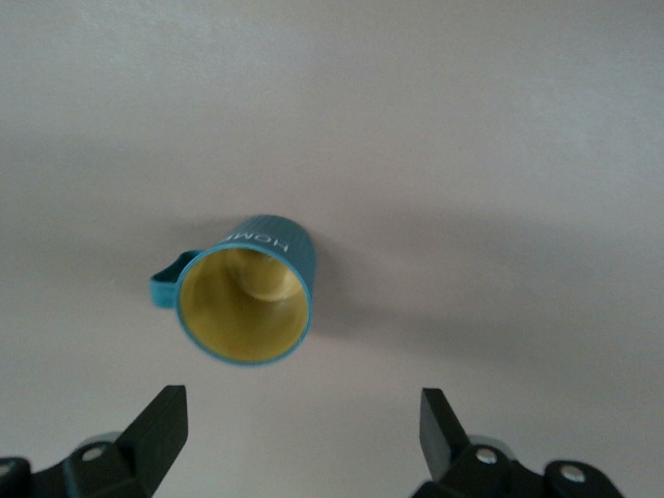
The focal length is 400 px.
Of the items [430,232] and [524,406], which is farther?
[524,406]

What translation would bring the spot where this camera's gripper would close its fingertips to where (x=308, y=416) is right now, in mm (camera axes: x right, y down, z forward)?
(-14, 98, 217)

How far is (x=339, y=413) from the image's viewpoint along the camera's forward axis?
1.242 ft

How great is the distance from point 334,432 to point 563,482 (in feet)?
1.052

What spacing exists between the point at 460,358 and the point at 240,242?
230 millimetres

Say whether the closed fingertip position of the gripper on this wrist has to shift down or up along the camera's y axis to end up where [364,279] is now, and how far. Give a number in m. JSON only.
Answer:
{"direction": "up", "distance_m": 0.035}

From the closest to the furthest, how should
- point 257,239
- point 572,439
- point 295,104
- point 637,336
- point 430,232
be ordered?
point 257,239 < point 295,104 < point 430,232 < point 637,336 < point 572,439

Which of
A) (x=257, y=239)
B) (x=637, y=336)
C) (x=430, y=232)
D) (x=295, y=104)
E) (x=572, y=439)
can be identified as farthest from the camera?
(x=572, y=439)

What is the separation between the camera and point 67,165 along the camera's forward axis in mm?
315

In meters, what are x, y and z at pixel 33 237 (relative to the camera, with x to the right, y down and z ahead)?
(-0.252, -0.011, 0.333)

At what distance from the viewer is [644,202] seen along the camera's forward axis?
1.031ft

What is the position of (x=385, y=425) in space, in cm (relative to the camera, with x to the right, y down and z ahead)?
(4.8, 16.7, 38.1)

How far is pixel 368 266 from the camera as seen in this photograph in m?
0.335

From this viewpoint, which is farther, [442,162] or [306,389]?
[306,389]

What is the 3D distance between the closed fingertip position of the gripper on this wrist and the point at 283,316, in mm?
153

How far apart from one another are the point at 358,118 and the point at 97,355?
31.3 centimetres

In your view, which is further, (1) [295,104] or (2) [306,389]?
(2) [306,389]

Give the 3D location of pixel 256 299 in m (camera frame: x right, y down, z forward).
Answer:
(-0.066, 0.041, 0.341)

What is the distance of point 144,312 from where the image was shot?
1.156ft

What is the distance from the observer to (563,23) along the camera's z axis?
0.915 ft

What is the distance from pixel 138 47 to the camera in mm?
289

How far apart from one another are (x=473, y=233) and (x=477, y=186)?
0.039 m

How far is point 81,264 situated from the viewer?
13.38 inches

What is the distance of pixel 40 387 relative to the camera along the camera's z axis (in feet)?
1.237

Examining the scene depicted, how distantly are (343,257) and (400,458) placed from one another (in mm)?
214

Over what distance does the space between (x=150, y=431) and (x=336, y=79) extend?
25.6 cm

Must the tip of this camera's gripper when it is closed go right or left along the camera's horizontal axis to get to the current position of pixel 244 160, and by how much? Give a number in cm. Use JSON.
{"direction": "left", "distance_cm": 5.9}
